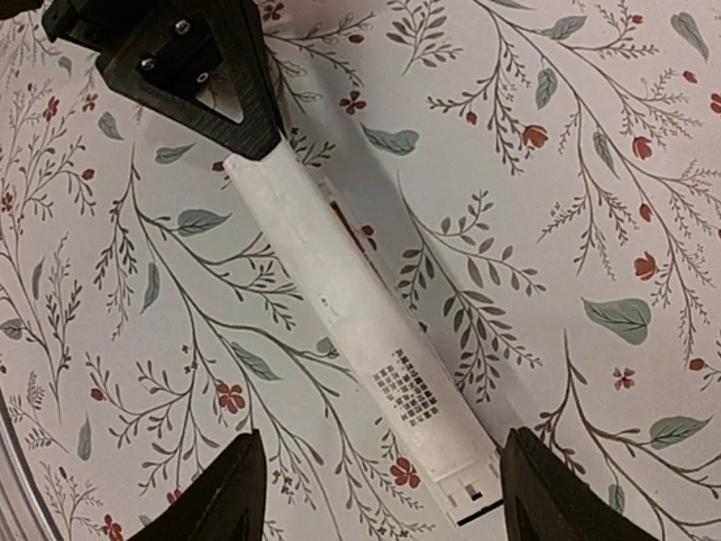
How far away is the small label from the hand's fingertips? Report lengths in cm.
5.7

